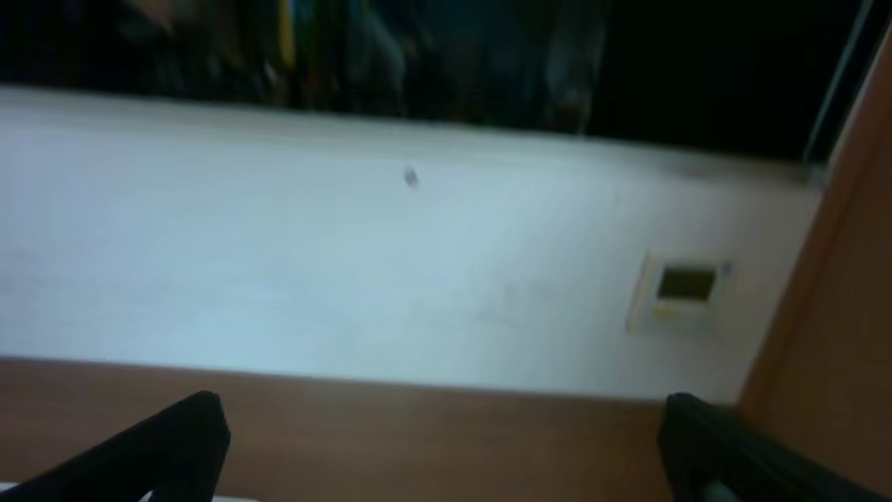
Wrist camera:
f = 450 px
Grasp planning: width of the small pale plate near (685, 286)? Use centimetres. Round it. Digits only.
14
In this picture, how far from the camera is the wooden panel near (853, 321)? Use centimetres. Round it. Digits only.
56
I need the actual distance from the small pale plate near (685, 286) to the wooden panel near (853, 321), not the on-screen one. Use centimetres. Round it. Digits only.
19
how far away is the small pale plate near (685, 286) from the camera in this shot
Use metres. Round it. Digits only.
0.65
